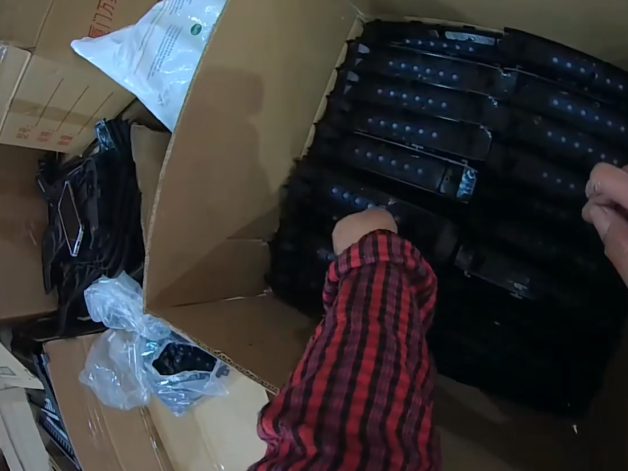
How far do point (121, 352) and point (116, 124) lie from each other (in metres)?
0.509

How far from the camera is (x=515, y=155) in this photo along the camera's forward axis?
400 mm

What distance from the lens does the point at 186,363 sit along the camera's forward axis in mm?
667

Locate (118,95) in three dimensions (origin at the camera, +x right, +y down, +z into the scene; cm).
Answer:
(-38.0, -26.0, 55.3)

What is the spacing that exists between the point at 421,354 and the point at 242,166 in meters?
0.327

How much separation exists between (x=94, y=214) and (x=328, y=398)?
0.552 m

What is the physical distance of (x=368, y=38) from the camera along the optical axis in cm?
52.7

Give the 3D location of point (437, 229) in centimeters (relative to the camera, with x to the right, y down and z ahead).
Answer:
(14.0, -0.7, 38.4)

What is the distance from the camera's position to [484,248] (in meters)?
0.415

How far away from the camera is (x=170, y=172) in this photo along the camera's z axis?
36.2 centimetres

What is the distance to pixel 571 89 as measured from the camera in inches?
14.00

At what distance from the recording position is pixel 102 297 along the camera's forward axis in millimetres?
535

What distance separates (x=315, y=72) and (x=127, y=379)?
0.758m

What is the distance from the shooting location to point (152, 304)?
39.7cm

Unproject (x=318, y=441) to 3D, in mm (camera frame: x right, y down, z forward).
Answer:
(-1, 98, 147)

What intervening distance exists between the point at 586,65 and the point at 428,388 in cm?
47.1

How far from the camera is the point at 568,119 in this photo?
1.200 ft
